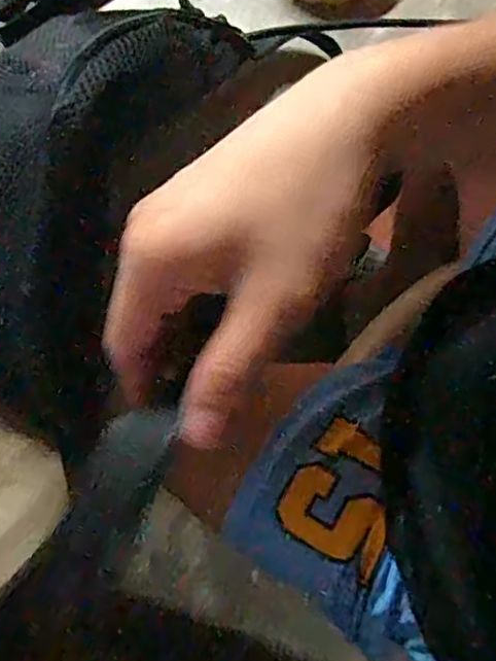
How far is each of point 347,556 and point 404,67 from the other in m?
0.40

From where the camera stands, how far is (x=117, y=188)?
0.36 m

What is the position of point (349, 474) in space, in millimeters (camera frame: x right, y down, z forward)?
(75, 105, 520)

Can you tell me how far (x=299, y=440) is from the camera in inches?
21.65

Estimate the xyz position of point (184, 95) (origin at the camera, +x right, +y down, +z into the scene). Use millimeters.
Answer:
(-38, -143, 357)

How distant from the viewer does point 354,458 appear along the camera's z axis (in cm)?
52.3

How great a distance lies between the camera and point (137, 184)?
1.214 ft

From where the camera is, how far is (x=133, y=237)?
0.652 feet

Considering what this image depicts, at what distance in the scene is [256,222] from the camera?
0.18 metres

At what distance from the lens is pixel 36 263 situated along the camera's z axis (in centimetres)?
35.5

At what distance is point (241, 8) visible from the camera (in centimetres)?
38.5

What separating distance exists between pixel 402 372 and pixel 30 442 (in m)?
0.30

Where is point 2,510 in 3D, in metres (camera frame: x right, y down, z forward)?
(-0.126, 0.089, 0.328)

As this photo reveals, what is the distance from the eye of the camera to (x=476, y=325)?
49.7 centimetres
